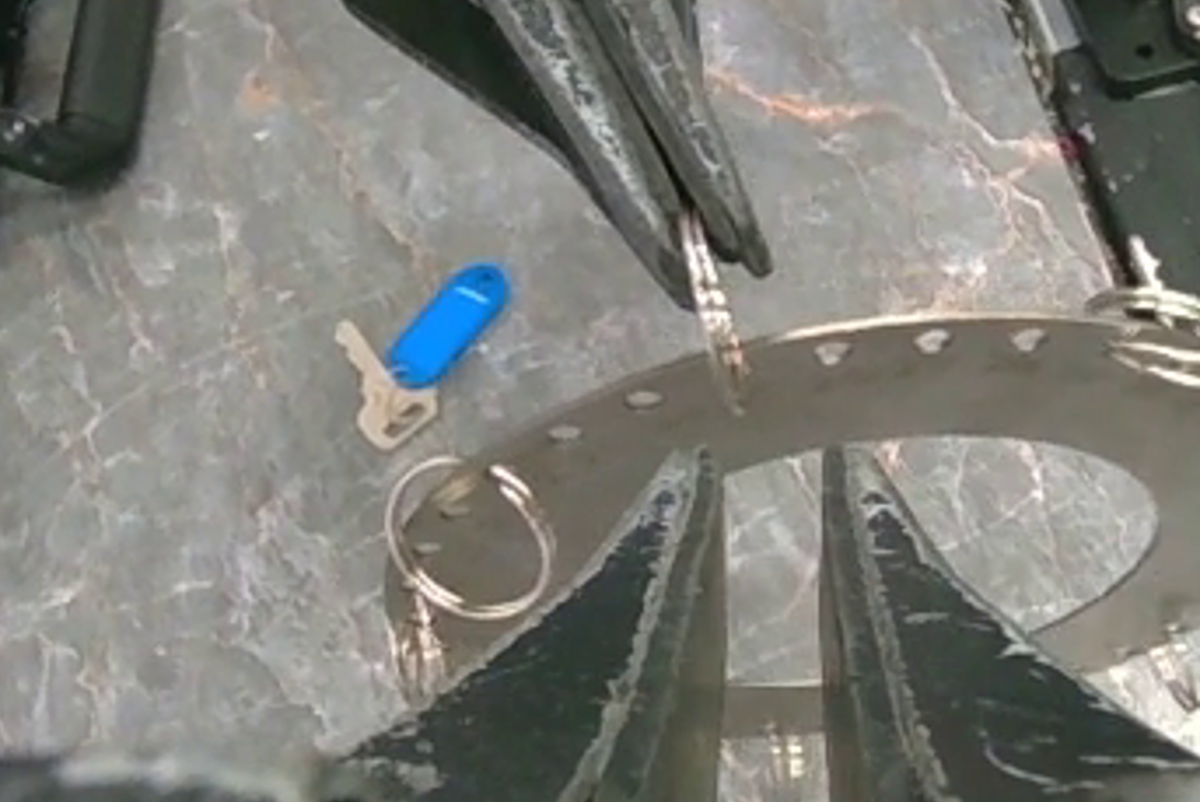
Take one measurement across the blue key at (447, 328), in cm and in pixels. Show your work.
True span ≈ 4.7 cm
Edges: (399, 382), (500, 271)
Span in the image = √((500 − 399)² + (382 − 271)²) = 150 px
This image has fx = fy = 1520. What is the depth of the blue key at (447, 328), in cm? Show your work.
Depth = focal length × true span / span in the image = 1520 × 4.7 / 150 = 47.6 cm
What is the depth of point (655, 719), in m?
0.087
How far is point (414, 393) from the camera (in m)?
0.471
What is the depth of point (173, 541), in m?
0.457
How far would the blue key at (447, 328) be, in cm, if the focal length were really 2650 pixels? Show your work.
Depth = focal length × true span / span in the image = 2650 × 4.7 / 150 = 83.0 cm
